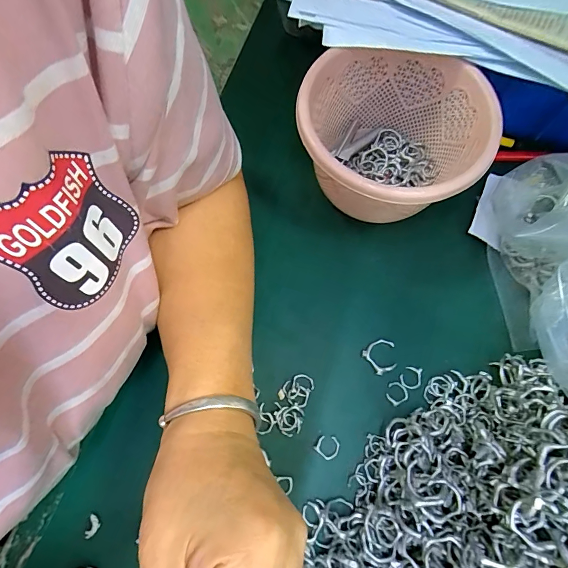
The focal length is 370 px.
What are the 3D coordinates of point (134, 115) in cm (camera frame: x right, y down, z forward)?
(-6.0, -6.7, 15.3)

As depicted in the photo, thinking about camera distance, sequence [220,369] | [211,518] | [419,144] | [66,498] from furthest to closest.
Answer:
[419,144] → [66,498] → [220,369] → [211,518]

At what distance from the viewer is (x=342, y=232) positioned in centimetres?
35.3

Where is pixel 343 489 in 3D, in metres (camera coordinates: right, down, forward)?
(0.044, 0.153, 0.267)

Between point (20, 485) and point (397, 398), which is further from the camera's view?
point (397, 398)

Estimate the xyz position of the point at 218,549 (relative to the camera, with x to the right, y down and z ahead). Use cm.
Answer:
(-2.4, 10.0, 13.5)

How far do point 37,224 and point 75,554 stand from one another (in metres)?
0.240

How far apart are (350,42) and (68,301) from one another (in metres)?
0.274

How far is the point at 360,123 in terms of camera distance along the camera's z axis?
0.366m

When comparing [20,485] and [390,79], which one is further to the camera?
[390,79]

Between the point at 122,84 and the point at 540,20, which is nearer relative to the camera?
the point at 122,84

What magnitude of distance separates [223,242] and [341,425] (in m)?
0.166

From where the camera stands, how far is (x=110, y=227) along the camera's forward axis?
0.177 m

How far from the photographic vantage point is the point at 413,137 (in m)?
0.355

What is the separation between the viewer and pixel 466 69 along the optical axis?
292 mm

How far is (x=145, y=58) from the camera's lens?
14.5 centimetres

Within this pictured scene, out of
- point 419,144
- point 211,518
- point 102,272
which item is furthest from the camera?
point 419,144

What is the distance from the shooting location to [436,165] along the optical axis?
339 millimetres

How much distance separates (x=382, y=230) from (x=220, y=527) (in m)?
0.274

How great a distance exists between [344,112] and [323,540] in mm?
356

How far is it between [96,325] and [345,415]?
7.55 inches

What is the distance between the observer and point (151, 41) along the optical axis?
0.475 feet

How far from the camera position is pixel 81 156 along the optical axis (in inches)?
5.95
